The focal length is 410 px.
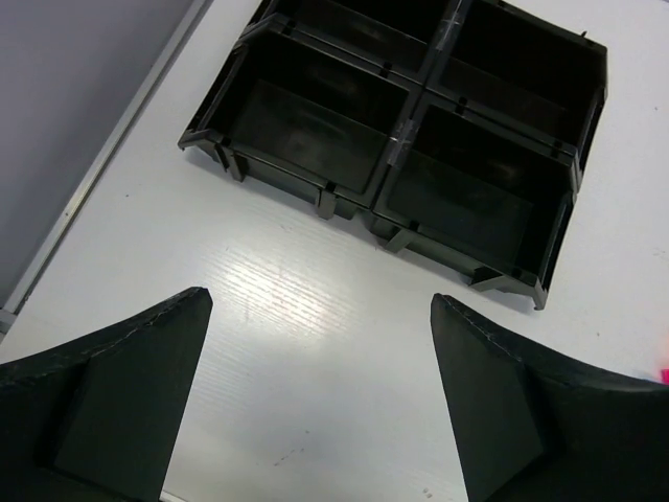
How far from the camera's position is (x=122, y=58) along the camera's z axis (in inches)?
16.05

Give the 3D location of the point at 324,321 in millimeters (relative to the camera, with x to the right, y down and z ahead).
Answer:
(-9, 61, 376)

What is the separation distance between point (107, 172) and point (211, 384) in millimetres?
221

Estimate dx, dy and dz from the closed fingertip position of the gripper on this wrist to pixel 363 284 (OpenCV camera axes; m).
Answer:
(0.033, 0.012, 0.236)

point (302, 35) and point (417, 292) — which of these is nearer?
point (302, 35)

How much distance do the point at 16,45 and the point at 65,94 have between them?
0.062 m

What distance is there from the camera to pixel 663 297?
0.411 m

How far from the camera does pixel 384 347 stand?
37.6cm

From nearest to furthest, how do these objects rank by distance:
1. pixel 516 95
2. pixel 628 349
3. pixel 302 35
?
pixel 302 35
pixel 628 349
pixel 516 95

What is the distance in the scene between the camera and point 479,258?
317 mm

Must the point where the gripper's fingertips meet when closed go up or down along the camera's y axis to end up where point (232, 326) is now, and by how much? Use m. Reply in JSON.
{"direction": "down", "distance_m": 0.048}

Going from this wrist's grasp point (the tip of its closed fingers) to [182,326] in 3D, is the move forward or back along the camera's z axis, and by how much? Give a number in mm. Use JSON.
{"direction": "back", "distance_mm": 23}

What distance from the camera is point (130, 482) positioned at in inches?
3.76

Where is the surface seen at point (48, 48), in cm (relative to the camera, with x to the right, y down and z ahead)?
(-22.9, -16.5, 32.5)

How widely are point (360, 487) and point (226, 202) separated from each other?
0.926ft

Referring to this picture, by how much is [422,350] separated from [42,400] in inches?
13.55

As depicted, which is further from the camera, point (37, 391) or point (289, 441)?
point (289, 441)

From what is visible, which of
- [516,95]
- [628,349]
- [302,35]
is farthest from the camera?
[516,95]

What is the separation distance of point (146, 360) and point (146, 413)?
0.54 inches

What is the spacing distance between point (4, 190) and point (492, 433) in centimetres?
41.3

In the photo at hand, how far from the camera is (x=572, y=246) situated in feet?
1.356

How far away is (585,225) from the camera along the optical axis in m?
0.419

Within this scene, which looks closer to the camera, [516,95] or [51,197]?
[51,197]

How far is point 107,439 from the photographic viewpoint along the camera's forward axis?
8.6cm

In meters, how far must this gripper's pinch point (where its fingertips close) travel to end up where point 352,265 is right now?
0.240

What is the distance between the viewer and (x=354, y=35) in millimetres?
438

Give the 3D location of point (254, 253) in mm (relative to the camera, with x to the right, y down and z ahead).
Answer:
(-74, -1, 382)
